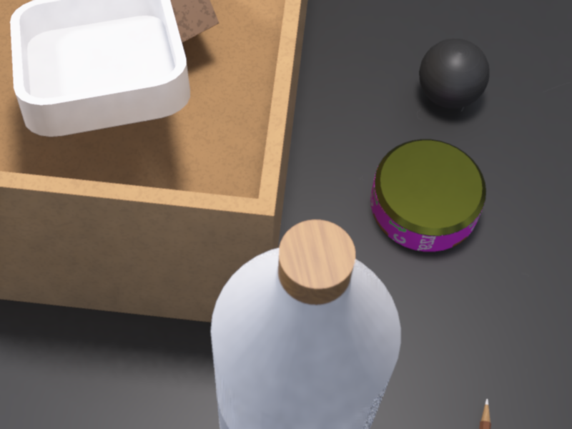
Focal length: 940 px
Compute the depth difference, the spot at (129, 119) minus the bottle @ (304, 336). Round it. Approximately 24cm.
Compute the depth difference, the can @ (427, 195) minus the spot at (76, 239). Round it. Approximately 11cm.
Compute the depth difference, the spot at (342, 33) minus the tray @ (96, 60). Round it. Approximately 15cm.
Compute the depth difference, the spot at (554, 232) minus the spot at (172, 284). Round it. Approximately 10cm.
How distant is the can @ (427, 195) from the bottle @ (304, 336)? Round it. Approximately 34cm.
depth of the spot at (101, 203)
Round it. Approximately 54cm.
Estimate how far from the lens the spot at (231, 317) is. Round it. Approximately 42cm.
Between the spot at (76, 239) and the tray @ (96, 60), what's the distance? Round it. Approximately 15cm.
